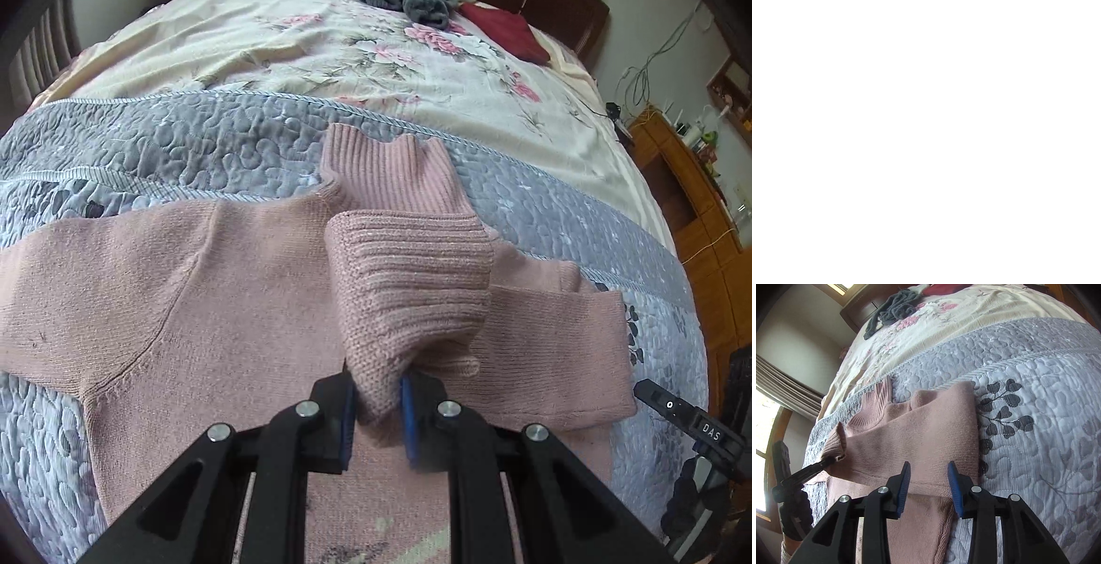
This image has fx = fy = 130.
Is the cuff at pixel column 834, row 443 at less than 410mm from the camera? Answer in JSON.
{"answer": true}
The folded sleeve at pixel column 917, row 438 or point column 932, row 483, which one's closer? Answer in JSON.
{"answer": "point column 932, row 483"}
Point column 942, row 513 vs point column 844, row 342: is the first one farther from the camera? Answer in JSON.
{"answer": false}
the depth at point column 905, row 368 (millimetres)? Answer in JSON.
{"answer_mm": 350}
